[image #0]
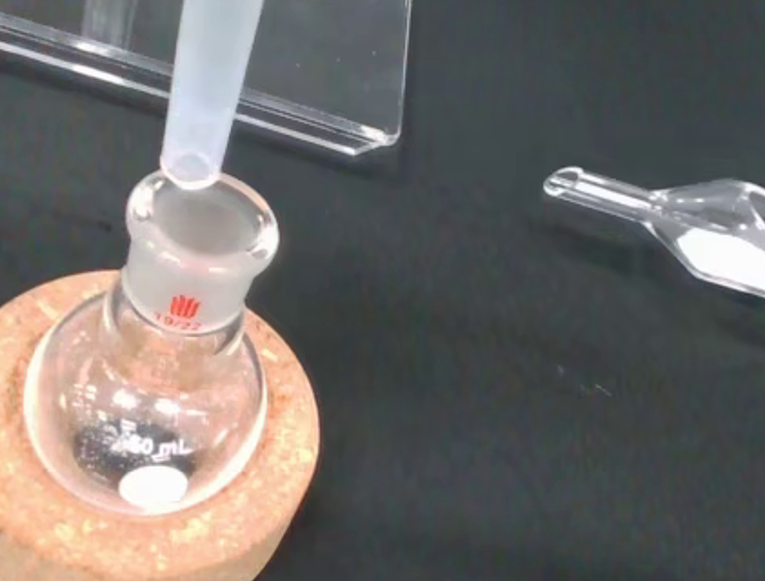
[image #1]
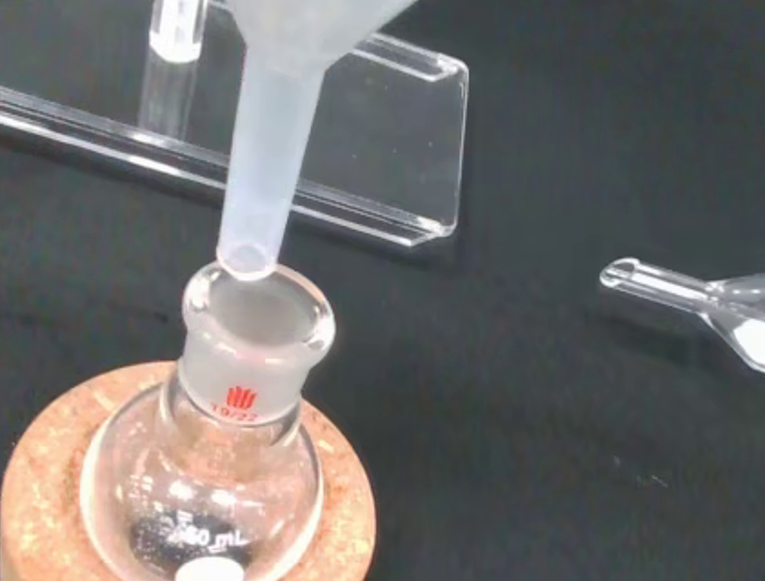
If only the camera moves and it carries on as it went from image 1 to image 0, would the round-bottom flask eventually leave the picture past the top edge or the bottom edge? The top edge.
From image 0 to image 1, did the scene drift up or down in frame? Down.
